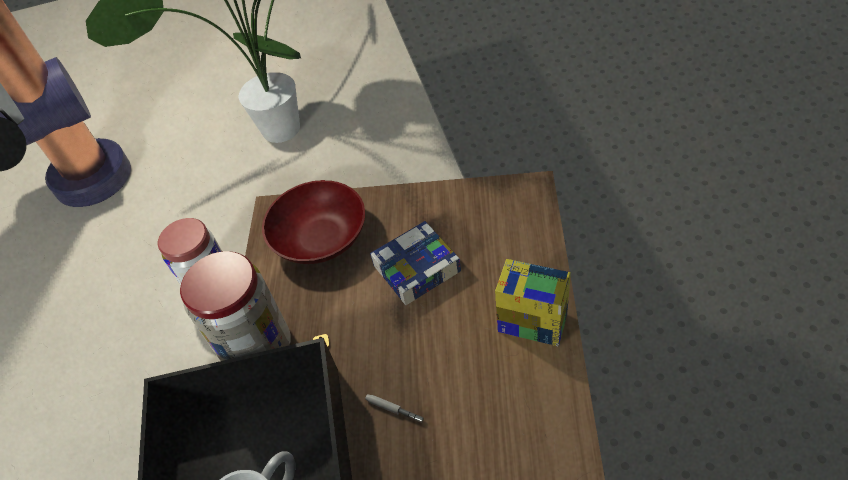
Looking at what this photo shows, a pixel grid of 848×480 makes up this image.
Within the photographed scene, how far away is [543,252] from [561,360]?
6.14 inches

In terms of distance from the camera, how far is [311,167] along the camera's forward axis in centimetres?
105.0

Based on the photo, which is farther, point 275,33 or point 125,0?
point 275,33

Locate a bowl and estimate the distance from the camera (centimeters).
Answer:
(314, 222), 97.5 centimeters

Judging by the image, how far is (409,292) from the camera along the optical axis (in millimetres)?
862

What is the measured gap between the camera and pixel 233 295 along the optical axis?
0.74 meters

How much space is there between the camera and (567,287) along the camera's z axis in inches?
30.44

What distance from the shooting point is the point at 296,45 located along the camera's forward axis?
1245mm

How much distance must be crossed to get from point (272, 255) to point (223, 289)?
8.18 inches

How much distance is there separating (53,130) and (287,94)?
322mm

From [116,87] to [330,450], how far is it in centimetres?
80.7

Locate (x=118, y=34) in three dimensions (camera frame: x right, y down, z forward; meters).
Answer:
(-0.388, -0.261, 0.893)

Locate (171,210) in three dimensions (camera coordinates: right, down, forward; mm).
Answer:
(-370, -43, 1029)

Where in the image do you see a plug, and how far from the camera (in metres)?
(392, 407), 0.784 metres

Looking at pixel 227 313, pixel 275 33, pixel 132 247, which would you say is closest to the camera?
pixel 227 313

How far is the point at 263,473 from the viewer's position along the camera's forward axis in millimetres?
681

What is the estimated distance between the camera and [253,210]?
101.0 centimetres

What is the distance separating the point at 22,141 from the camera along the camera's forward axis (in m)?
0.62
